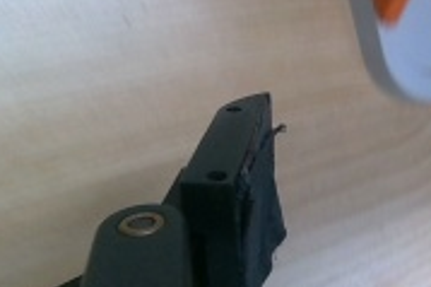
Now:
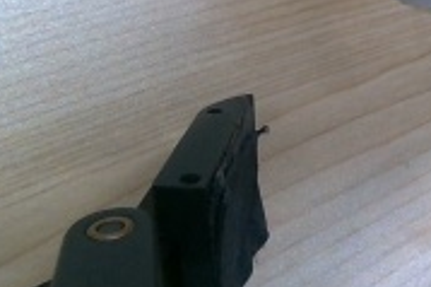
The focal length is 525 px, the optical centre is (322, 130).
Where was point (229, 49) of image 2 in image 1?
hidden
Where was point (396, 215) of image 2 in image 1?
[368, 268]
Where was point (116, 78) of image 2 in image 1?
[164, 145]
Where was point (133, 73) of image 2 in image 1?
[177, 142]
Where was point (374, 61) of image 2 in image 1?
[363, 143]
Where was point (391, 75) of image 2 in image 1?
[375, 155]
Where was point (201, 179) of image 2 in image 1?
on the gripper
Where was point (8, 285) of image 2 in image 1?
out of view
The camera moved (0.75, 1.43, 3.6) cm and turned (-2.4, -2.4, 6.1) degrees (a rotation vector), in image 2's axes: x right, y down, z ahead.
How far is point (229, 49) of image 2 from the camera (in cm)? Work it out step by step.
Match in image 1: hidden, so can't triangulate
Depth by eye ≈ 13.0 cm
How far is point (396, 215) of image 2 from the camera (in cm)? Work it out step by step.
Match in image 1: (368, 268)
Lens distortion: small
With the camera's turn undone = (368, 268) rotated by (2.4, 2.4, -6.1) degrees = (403, 239)
Disparity in y = 239 − 215 = 24 px
Pixels from centre = 239 − 130 = 109 px
Depth = (focal length × move down − pixels from centre × move ahead) ÷ disparity = (525 × 1.43 − 109 × 3.6) ÷ 24 = (750.75 − 392.4) ÷ 24 = 358.35 ÷ 24 = 14.9 cm
